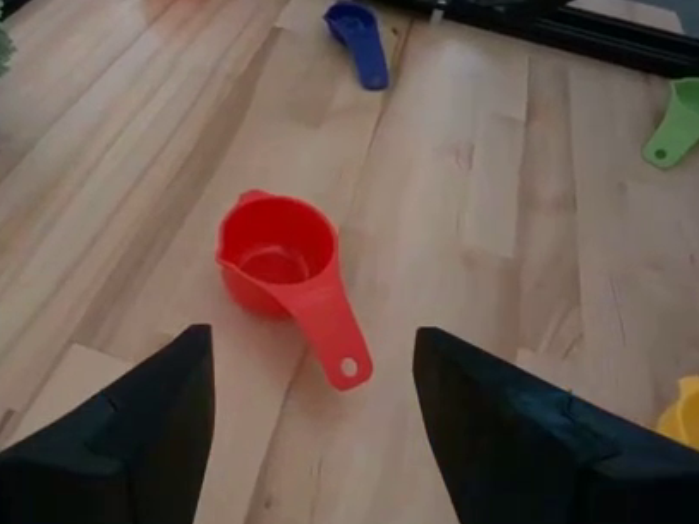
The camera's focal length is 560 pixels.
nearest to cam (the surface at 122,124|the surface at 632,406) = The surface at 632,406
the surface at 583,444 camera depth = 67 mm
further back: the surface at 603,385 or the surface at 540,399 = The surface at 603,385
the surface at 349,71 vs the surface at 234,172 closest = The surface at 234,172
